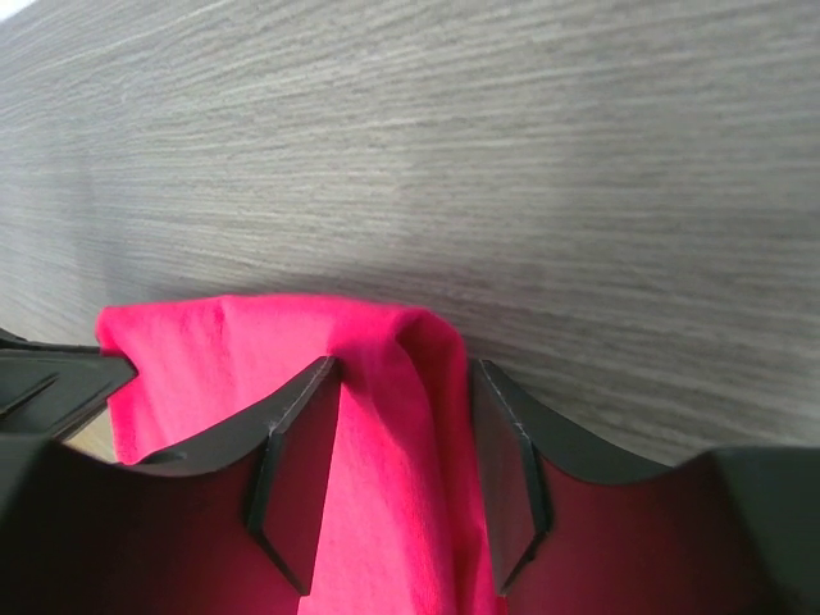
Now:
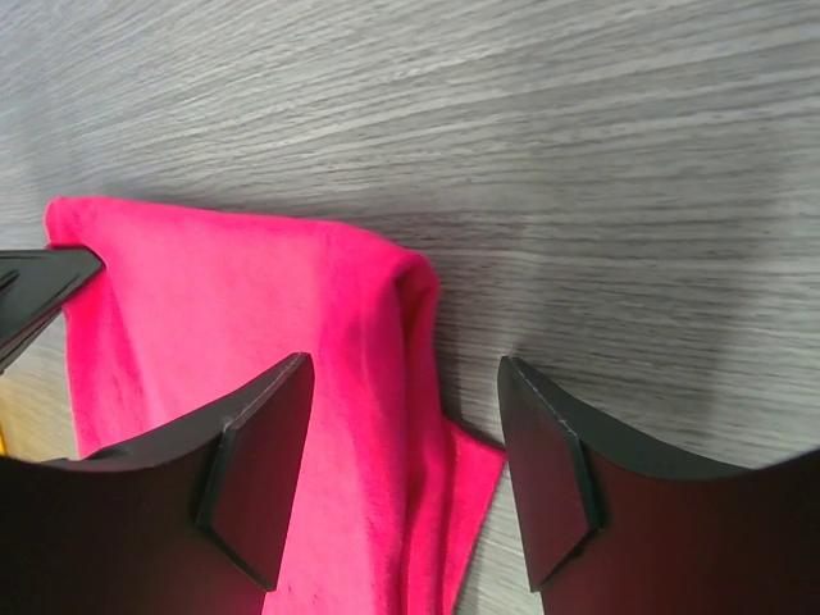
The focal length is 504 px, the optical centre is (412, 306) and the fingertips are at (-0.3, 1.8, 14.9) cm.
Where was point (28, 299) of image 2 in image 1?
[63, 402]
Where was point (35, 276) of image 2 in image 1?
[72, 380]
